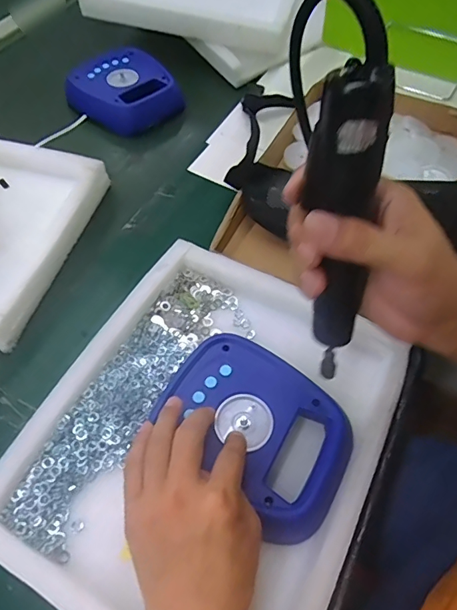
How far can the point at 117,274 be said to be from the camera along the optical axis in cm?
54.4

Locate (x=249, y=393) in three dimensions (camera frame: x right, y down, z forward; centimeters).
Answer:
(2.0, 8.2, 41.8)

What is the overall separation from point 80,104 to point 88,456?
0.57 meters

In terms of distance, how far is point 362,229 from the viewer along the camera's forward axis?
26.6 cm

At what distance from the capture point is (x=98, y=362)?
45.7cm

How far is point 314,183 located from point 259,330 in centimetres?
23.9

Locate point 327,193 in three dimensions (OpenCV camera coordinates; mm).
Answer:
(61, -69, 277)

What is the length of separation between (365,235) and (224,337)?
21.7 centimetres

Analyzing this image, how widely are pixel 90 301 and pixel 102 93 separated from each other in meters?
0.38

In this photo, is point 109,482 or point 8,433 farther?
point 8,433

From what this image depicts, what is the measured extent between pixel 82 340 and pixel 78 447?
13.6 cm

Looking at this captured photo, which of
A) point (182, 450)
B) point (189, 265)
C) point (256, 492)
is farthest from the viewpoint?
point (189, 265)

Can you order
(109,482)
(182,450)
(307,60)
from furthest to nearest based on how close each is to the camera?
(307,60), (109,482), (182,450)

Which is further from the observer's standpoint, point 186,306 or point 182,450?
point 186,306

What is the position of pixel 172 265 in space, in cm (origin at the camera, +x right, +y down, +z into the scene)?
(-6.3, -4.5, 50.9)

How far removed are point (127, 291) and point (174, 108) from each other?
1.247ft

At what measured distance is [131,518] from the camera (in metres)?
0.32

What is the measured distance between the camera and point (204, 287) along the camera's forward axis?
51.9 centimetres

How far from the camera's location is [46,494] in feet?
1.28

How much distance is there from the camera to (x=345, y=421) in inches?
16.12

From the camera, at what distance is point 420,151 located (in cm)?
62.2

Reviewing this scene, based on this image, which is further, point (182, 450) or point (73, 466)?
point (73, 466)

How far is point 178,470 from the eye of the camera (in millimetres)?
320
